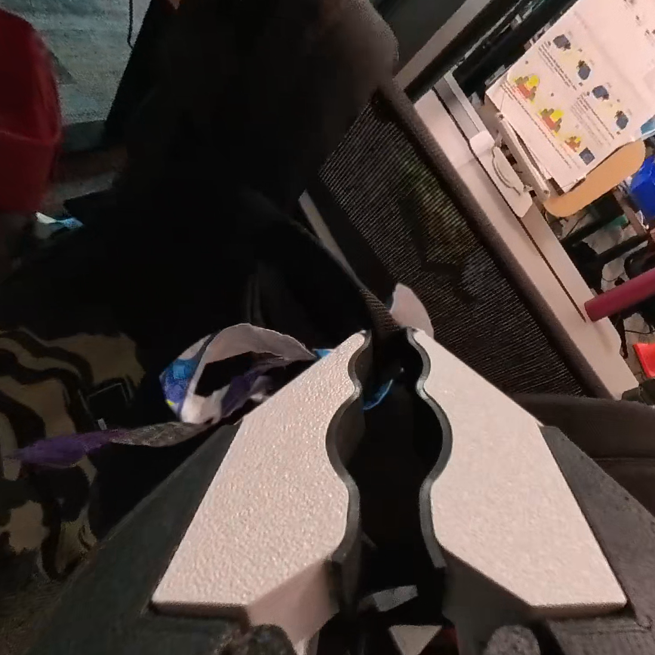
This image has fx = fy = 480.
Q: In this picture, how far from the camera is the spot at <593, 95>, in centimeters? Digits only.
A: 101.9
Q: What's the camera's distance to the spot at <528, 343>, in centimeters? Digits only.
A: 23.1
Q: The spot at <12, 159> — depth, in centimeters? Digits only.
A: 107.8
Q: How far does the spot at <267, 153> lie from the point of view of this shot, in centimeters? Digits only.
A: 22.9
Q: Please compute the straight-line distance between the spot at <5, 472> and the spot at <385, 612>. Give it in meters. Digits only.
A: 0.377
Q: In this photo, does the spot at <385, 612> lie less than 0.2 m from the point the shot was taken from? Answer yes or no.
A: No
